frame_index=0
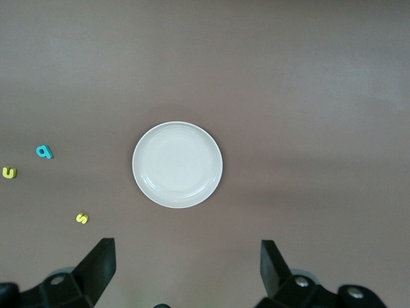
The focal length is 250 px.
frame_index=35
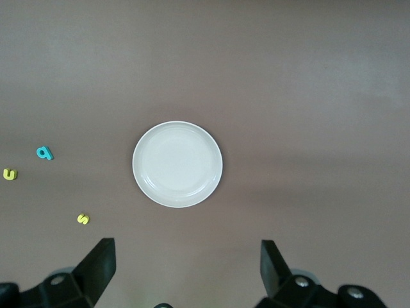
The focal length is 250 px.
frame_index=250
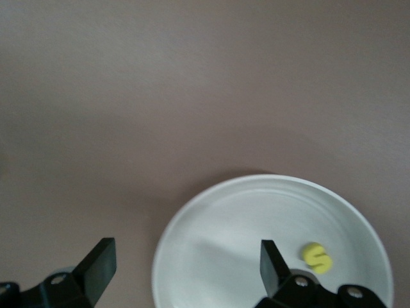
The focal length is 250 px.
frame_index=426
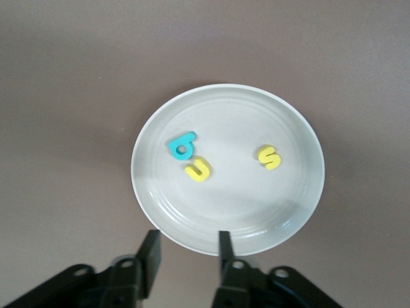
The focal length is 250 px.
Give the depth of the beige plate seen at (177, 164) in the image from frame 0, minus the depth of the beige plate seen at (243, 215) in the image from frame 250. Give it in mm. 343
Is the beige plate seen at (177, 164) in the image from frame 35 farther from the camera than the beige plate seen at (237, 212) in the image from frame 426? Yes
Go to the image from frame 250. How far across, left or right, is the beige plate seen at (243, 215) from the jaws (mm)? 45 right
